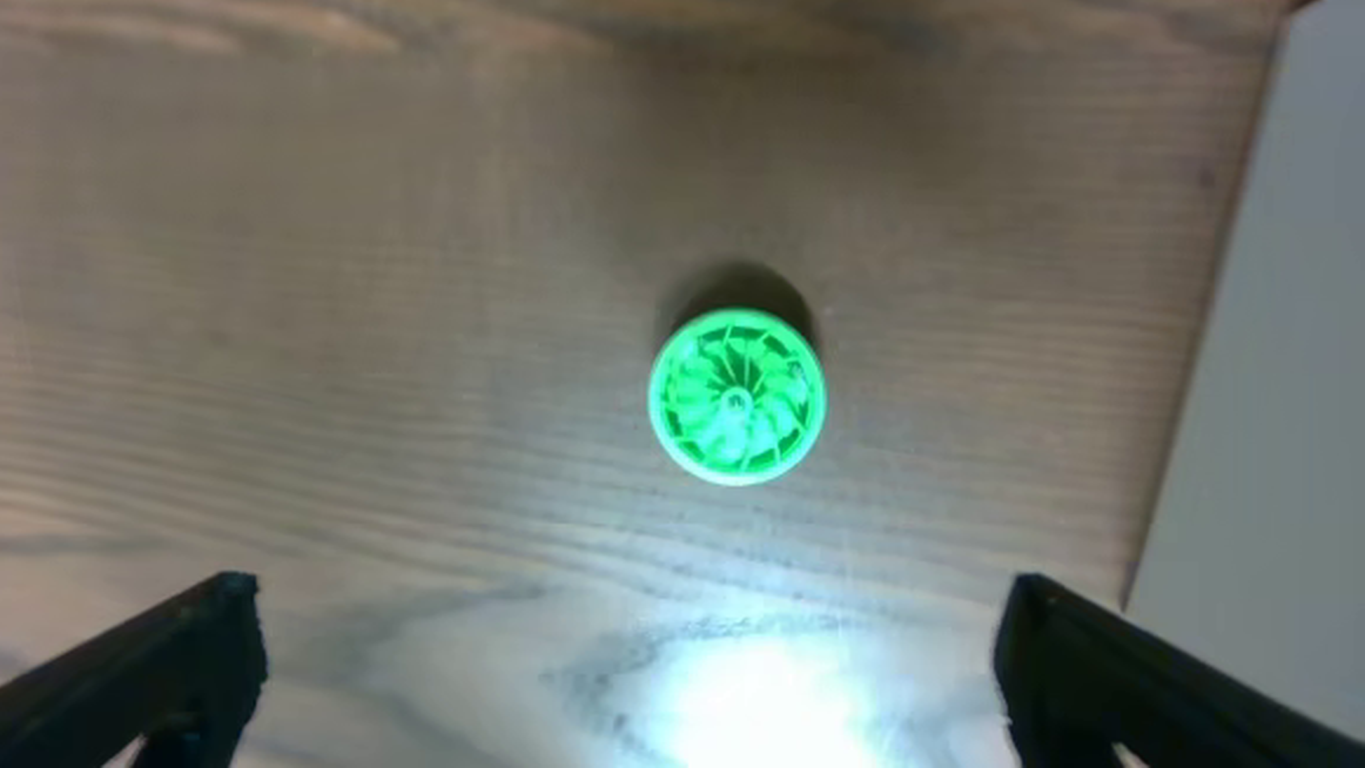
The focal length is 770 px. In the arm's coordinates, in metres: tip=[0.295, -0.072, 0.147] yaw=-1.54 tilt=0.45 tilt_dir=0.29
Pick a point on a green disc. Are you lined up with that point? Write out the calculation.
Green disc: at (736, 379)
Going straight down, the gripper lands at: (670, 450)
Error right in the picture: about 0.020 m
Error up in the picture: about 0.021 m
Picture right, in the arm's axes = (cos(yaw), sin(yaw)) = (cos(-1.54), sin(-1.54)) = (0.031, -1.000)
Picture up, in the arm's axes = (-sin(yaw), cos(yaw)) = (1.000, 0.031)
Move = error right * picture right + error up * picture up = 0.020 * (0.031, -1.000) + 0.021 * (1.000, 0.031) = (0.022, -0.019) m
New position = tip + move = (0.295, -0.072) + (0.022, -0.019) = (0.317, -0.091) m
Distance to move = sqrt(0.022^2 + (-0.019)^2) = 0.029 m
Lined up (within 0.02 m)? 0.029 >= 0.02, so no
